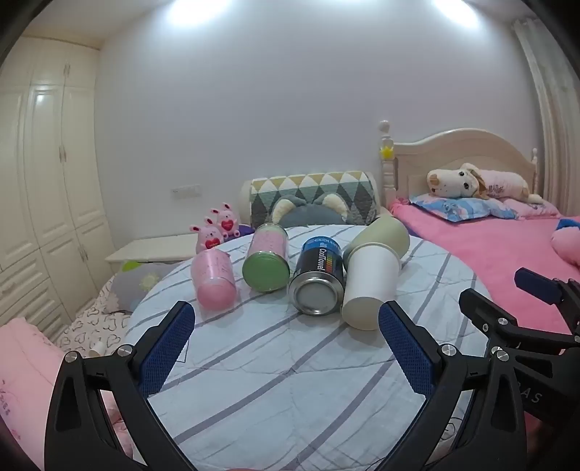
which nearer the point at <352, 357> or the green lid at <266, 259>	the point at <352, 357>
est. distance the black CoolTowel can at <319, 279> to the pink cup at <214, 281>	0.129 m
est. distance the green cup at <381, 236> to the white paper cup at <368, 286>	0.116 m
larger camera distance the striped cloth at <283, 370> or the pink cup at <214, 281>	the pink cup
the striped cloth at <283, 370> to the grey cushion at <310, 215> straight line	0.867 m
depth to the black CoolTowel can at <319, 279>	0.236 m
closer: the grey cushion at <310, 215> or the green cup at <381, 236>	the green cup
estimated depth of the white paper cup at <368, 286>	0.209 m
